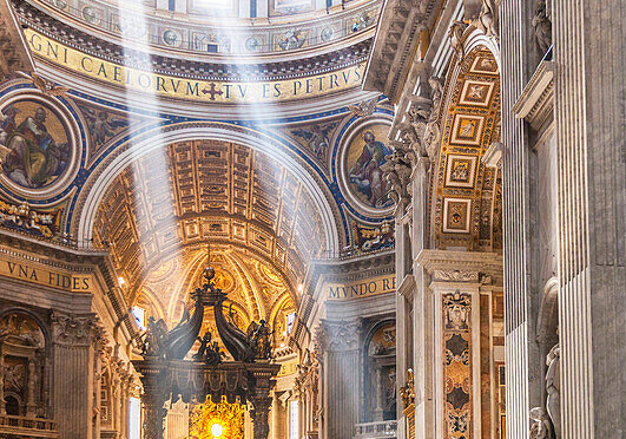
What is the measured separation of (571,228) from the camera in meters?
12.8

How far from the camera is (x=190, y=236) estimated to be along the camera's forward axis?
171 feet

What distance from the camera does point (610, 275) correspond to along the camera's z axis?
11.9 metres

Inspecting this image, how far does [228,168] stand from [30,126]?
8.66 m

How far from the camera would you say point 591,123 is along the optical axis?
12.3 metres

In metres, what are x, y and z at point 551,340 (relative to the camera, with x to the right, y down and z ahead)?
(2.73, 1.39, 14.62)

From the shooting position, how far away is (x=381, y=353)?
124ft

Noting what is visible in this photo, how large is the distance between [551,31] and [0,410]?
81.3ft

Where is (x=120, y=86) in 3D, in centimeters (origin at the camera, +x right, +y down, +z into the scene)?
(-570, -395, 3873)

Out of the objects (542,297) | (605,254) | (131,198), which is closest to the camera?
(605,254)

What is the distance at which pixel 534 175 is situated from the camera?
15.7m

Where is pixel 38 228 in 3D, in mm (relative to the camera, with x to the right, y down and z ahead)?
(-7818, 251, 37361)

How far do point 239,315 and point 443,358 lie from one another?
35304 mm

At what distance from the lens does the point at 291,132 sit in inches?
1560

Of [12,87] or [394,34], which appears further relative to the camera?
[12,87]

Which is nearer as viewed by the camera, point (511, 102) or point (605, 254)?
point (605, 254)

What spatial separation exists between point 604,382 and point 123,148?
93.6 ft

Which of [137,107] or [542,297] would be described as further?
[137,107]

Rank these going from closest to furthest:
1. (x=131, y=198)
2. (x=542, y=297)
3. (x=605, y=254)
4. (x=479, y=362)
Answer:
(x=605, y=254) → (x=542, y=297) → (x=479, y=362) → (x=131, y=198)

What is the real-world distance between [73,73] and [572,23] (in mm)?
26553

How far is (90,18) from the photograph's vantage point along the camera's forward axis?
3803 cm

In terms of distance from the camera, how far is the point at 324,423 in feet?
126

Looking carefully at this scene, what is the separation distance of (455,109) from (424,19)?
232 cm
